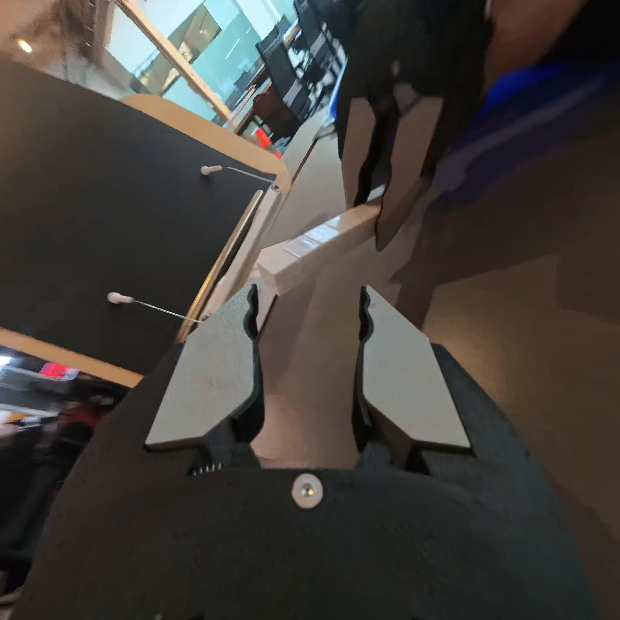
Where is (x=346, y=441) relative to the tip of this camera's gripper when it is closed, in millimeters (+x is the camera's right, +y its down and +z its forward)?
(29, 115, 45)

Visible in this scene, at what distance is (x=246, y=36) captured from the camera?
16.027 feet

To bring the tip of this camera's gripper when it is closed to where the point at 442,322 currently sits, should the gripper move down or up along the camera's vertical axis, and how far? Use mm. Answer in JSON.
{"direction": "down", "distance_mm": 24}

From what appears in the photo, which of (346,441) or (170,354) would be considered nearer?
(170,354)

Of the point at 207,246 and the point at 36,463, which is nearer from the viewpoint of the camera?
the point at 207,246

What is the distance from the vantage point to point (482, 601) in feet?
0.12

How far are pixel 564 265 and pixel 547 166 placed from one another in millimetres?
97

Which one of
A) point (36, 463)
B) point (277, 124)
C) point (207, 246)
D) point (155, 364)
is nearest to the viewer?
point (155, 364)

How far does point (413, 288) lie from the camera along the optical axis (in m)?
0.23

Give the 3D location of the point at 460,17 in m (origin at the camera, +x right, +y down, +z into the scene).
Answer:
(0.075, -0.147, 0.130)

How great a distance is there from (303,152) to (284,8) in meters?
6.36

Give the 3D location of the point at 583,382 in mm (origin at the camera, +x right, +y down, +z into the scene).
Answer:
(137, 36, 131)

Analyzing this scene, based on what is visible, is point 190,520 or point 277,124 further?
point 277,124

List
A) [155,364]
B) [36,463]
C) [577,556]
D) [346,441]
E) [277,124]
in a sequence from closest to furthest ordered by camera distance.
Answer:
[577,556]
[346,441]
[155,364]
[36,463]
[277,124]

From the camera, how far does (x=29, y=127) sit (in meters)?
0.29

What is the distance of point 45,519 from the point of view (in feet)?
4.56

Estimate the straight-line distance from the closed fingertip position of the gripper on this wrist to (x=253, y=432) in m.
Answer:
0.09

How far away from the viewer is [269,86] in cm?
234.4

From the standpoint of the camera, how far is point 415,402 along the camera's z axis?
0.07 m

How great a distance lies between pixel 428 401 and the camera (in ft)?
0.23

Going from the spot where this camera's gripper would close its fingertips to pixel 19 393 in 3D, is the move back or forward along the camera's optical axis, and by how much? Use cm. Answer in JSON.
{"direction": "forward", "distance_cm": 120.6}

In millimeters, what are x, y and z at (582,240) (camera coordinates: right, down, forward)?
(169, -43, 162)

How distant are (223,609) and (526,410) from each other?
16.4cm

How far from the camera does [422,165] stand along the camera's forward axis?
6.55 inches

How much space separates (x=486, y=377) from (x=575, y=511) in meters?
0.07

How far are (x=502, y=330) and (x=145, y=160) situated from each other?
1.300ft

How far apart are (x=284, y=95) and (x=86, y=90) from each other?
2572 millimetres
